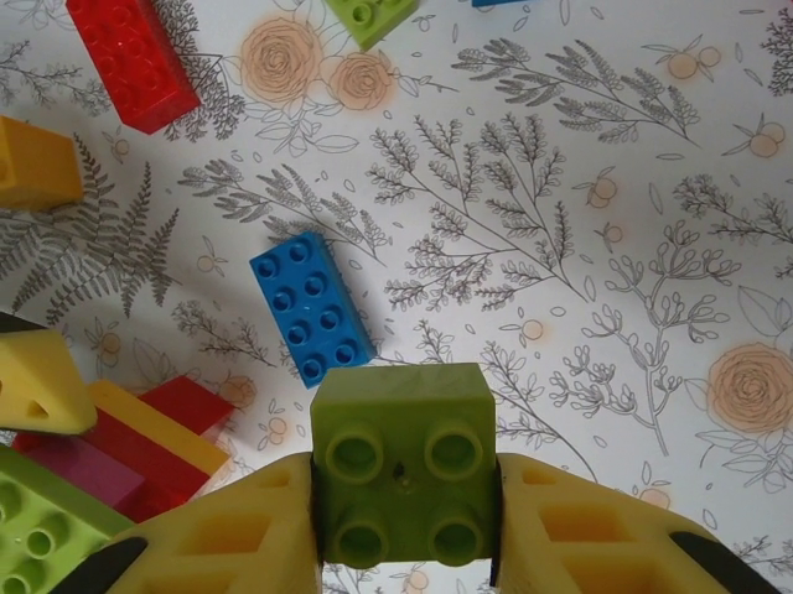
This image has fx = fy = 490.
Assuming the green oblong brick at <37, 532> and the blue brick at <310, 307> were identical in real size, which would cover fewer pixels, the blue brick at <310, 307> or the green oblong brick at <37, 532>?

the blue brick

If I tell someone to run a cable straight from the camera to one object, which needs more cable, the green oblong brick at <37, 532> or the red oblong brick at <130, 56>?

the red oblong brick

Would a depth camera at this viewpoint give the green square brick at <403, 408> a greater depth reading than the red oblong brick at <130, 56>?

no

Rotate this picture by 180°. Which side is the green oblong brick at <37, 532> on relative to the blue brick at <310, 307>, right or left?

right

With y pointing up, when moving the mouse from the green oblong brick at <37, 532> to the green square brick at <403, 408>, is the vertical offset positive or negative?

positive

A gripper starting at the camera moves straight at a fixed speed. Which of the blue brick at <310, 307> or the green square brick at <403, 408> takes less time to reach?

the green square brick

